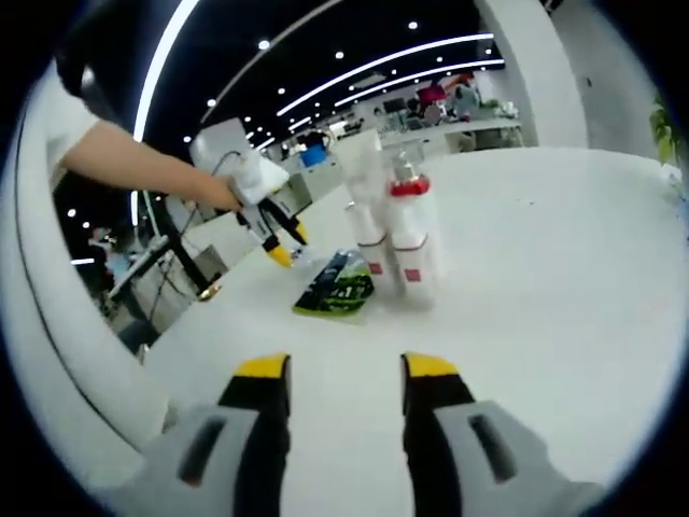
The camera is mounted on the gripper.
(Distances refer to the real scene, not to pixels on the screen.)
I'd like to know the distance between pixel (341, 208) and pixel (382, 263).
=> About 44.9 centimetres apart.
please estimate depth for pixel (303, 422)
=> About 16.0 centimetres.
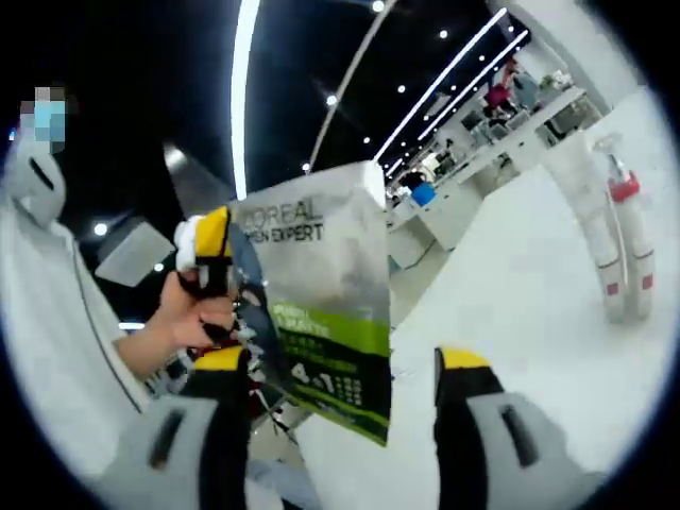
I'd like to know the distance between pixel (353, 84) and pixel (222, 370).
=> About 375.7 centimetres apart.
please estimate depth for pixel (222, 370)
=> About 7.5 centimetres.
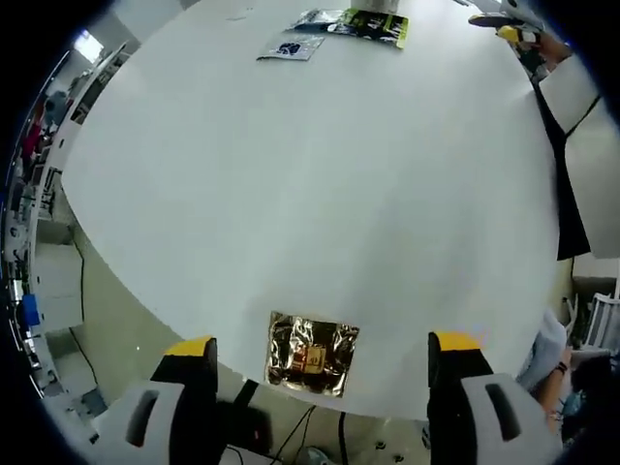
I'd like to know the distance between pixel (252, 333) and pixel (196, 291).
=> About 5.8 centimetres apart.
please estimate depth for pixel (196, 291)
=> About 14.3 centimetres.
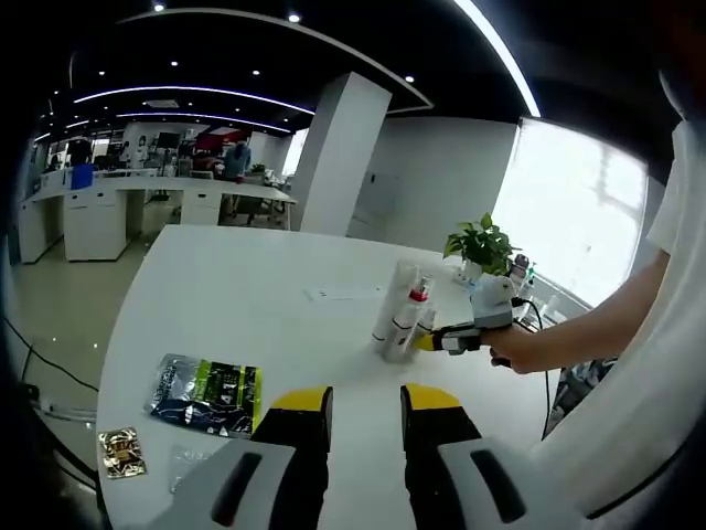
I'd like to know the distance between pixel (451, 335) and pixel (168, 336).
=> About 47.3 centimetres apart.
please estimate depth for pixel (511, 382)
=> About 43.4 centimetres.
